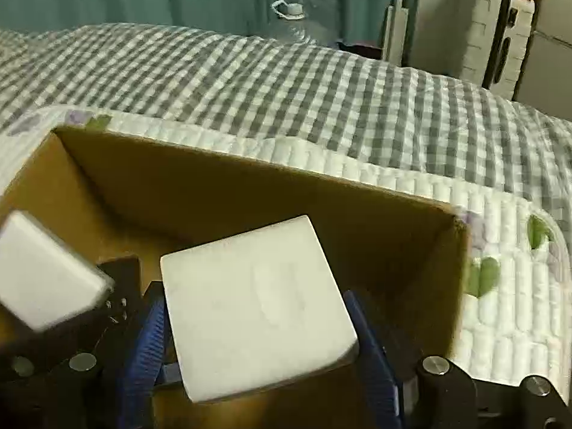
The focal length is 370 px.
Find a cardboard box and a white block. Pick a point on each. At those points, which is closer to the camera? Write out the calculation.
Cardboard box: at (114, 196), depth ≈ 23.6 cm
White block: at (258, 313), depth ≈ 10.0 cm
Comparison: 10.0 < 23.6
Closer: white block
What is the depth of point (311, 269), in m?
0.108
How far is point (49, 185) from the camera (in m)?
0.198
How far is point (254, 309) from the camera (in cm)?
10.1
